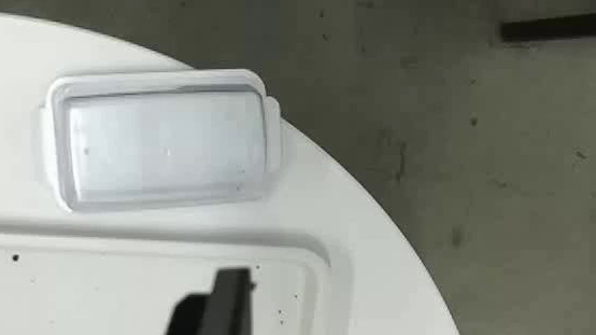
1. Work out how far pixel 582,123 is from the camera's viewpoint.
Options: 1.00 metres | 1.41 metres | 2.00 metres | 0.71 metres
1.41 metres
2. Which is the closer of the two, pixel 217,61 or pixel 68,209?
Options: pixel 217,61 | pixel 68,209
pixel 68,209
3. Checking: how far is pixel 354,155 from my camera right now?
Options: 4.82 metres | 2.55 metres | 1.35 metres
1.35 metres
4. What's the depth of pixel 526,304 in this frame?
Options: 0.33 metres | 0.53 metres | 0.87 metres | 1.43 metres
1.43 metres
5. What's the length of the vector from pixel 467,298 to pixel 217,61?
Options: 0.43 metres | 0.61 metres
0.61 metres
